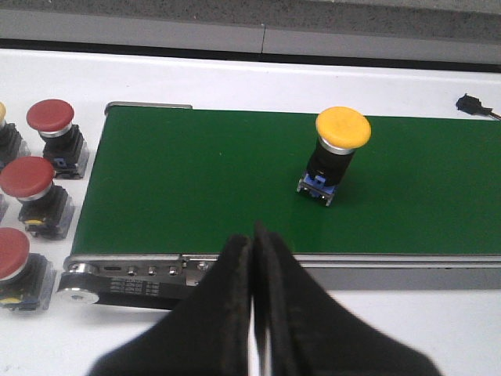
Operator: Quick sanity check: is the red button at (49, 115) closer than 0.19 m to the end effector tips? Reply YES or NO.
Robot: NO.
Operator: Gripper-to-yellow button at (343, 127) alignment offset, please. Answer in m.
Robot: The planar move that aligns the end effector with the yellow button at (343, 127) is 0.07 m to the right and 0.01 m up.
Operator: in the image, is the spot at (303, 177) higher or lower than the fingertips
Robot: The spot at (303, 177) is higher in the image.
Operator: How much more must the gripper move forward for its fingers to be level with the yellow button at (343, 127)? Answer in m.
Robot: The along-axis distance from the fingertips to the yellow button at (343, 127) works out to 0.16 m.
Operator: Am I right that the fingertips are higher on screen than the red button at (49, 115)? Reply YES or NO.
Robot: NO.
